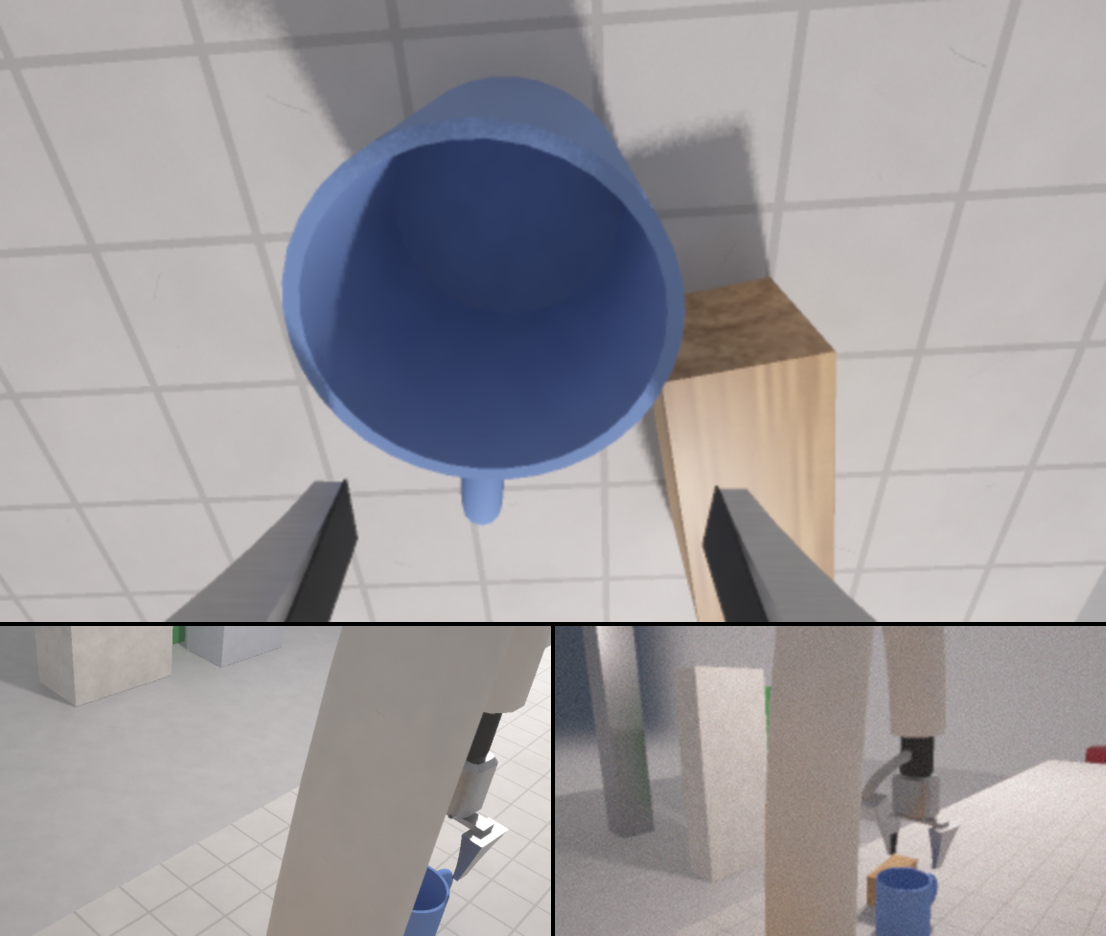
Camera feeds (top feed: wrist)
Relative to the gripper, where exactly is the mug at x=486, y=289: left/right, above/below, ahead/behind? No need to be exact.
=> Left 15mm, up 7mm, forward 84mm
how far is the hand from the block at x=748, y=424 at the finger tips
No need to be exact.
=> 70mm
